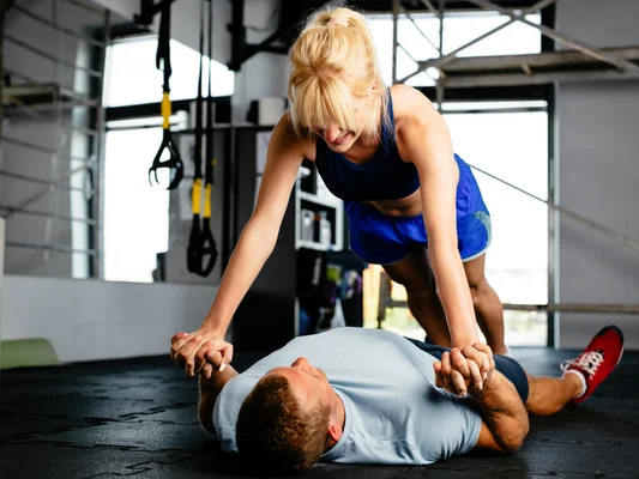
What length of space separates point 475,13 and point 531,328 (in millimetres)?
2727

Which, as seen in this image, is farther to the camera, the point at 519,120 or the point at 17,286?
the point at 519,120

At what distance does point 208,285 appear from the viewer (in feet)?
19.0

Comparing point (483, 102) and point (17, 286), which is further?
point (483, 102)

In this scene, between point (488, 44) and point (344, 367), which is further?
point (488, 44)

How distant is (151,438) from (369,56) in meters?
1.09

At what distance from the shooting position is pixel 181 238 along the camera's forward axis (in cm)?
559

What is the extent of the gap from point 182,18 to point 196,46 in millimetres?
221

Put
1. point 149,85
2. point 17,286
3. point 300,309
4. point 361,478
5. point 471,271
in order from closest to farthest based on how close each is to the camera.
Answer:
point 361,478, point 471,271, point 17,286, point 149,85, point 300,309

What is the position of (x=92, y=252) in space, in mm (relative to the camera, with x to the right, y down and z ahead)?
(-1334, 74, 4587)

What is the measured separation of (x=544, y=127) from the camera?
6.45 m

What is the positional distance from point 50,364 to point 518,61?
3315mm

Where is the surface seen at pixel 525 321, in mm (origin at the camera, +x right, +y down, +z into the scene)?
(1753, 698, 6569)

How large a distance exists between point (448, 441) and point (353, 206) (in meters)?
0.90

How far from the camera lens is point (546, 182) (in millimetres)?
6399

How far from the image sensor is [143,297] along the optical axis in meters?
5.03

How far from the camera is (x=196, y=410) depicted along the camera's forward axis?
8.40 ft

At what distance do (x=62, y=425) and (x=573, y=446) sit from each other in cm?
137

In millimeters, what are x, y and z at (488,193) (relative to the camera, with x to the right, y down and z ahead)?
(1389, -379, 6351)

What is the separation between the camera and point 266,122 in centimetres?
589

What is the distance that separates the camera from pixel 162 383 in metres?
3.40

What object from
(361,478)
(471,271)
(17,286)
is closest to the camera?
(361,478)

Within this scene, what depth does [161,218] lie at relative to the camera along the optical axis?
5372 mm
